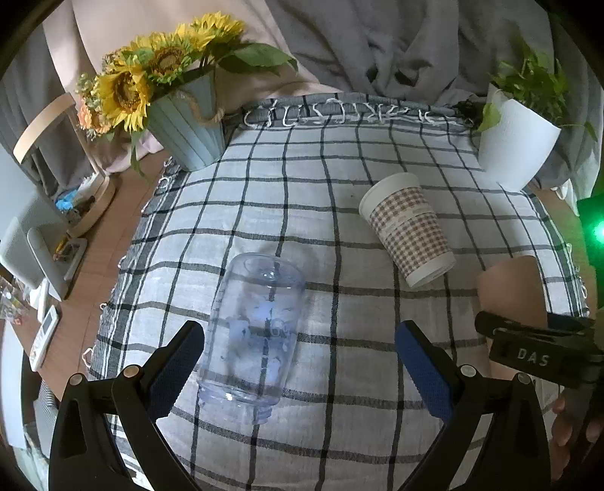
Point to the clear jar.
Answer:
(257, 332)

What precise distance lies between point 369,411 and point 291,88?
0.530 m

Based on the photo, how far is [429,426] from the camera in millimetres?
136

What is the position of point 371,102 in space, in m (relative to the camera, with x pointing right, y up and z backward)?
(0.140, 0.297, -0.361)

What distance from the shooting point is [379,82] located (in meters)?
0.330

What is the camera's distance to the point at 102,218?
369mm

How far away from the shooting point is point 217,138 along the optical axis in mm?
350

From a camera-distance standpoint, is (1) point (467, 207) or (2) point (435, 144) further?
(2) point (435, 144)

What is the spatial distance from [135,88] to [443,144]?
48.3 cm

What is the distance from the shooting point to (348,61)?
30.0cm

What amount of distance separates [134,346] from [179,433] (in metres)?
0.115

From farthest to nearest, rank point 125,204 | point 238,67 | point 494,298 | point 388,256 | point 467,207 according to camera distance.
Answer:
1. point 125,204
2. point 238,67
3. point 467,207
4. point 388,256
5. point 494,298

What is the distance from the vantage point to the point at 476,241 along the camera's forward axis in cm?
22.2

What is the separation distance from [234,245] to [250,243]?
1.9cm

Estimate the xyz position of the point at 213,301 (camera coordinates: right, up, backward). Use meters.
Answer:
(-0.090, -0.047, -0.228)

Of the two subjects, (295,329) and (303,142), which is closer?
(295,329)

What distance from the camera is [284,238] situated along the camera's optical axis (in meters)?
0.258

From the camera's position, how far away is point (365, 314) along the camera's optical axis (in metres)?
0.202
